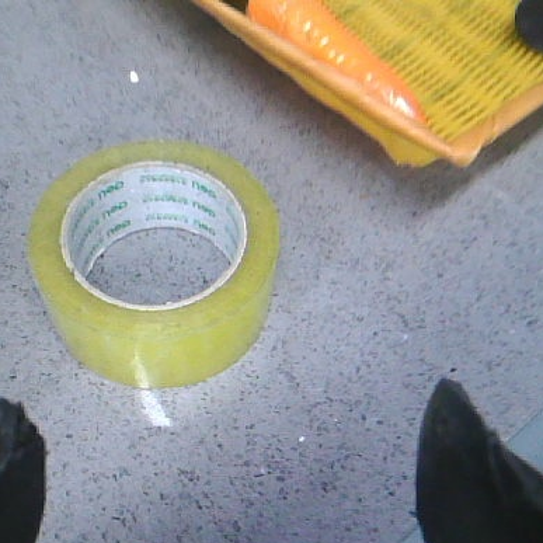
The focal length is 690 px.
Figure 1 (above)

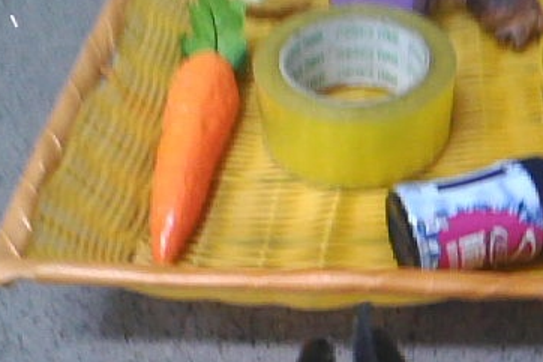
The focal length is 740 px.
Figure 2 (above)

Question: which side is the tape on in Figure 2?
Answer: right

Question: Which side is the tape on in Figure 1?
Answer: left

